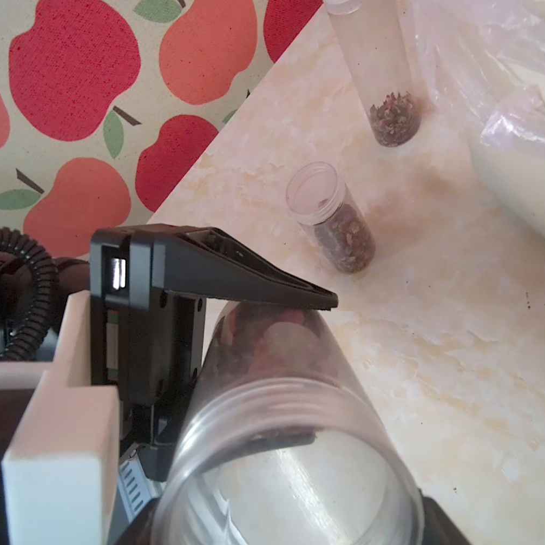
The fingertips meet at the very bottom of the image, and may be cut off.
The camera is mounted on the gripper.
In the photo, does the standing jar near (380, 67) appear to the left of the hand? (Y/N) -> N
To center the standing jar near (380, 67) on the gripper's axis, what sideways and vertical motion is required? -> right: 88 mm; up: 130 mm
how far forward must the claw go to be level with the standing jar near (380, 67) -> 357 mm
